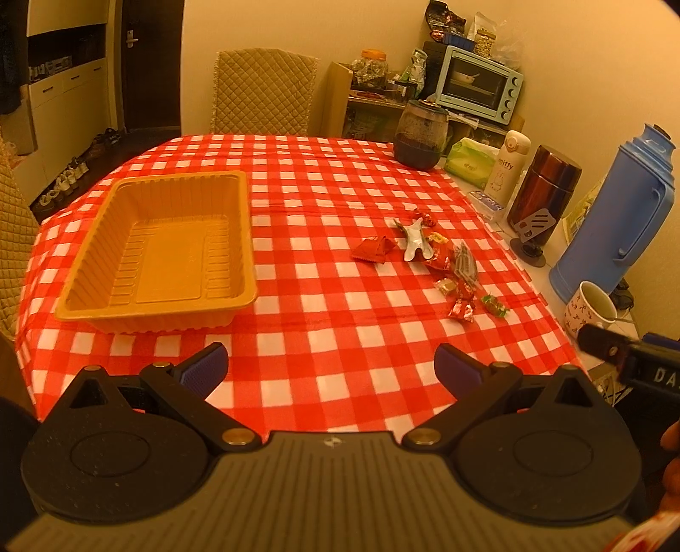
What's the z-distance of the silver-white packet at pixel (414, 242) from the camera (cm)?

46.3 centimeters

Do you think the red-checked tablecloth at pixel (332, 322) or the quilted chair at pixel (264, 91) is closer to the camera?

The red-checked tablecloth

Let me know the depth of the empty orange plastic tray at pixel (127, 297). (Unit: cm)

32.9 centimeters

I'd like the distance from the camera to the spot at pixel (335, 230). (Unit: cm)

49.0 centimeters

Looking at this photo, would you say the spot at pixel (211, 427) is nearer to the camera than the spot at pixel (509, 100)? True or false?

True

What's the camera depth reading for the spot at pixel (399, 103) (cm)?

117.8 centimeters

